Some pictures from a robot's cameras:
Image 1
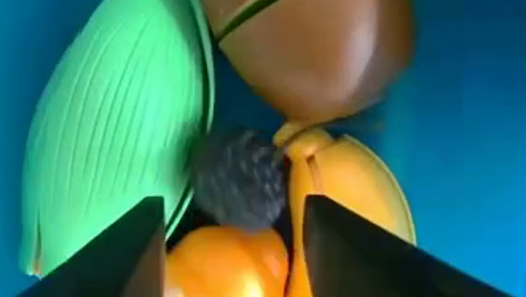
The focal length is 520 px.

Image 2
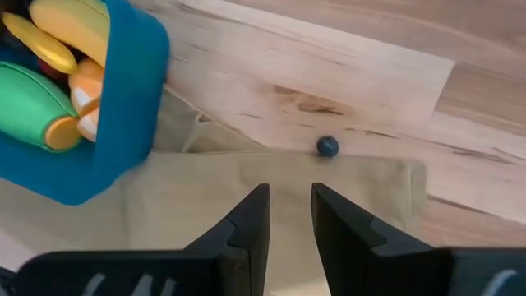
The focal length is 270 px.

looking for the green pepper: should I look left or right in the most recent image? Left
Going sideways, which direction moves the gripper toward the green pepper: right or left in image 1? Left
